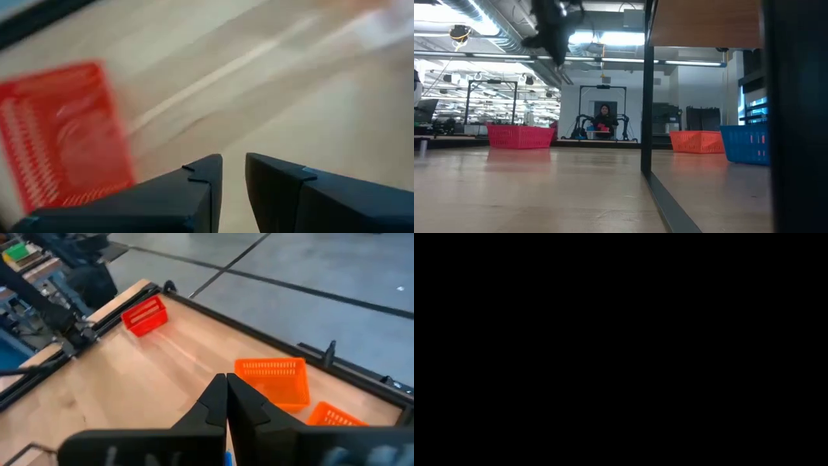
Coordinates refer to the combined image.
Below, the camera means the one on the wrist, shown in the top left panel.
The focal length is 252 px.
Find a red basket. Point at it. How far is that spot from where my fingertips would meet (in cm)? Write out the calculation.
Where the fingertips would meet: at (231, 168), depth ≈ 11.0 cm
Red basket: at (62, 137), depth ≈ 29.6 cm
Forward = object depth - fingertip depth = 29.6 - 11.0 = 18.6 cm
Right of the fingertips ≈ -18.2 cm
Down from the fingertips ≈ -0.5 cm
Distance = √(forward² + right² + down²) = √(18.6² + (-18.2)² + (-0.5)²) = 26.0 cm
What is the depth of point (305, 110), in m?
0.36
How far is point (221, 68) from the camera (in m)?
0.34
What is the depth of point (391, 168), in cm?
38.9
